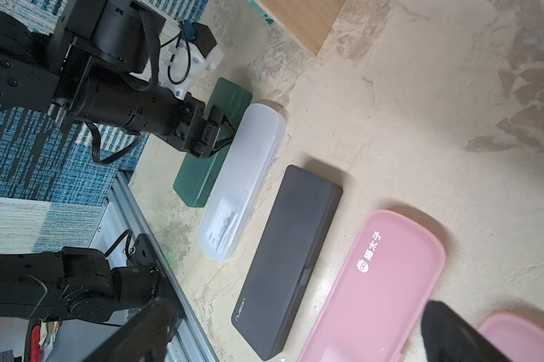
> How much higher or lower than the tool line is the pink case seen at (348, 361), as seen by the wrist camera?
down: 172 mm
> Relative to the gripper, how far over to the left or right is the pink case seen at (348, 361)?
right: 48 mm
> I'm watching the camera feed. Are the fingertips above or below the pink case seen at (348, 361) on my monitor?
above
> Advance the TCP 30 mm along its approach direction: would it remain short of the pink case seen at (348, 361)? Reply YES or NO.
YES
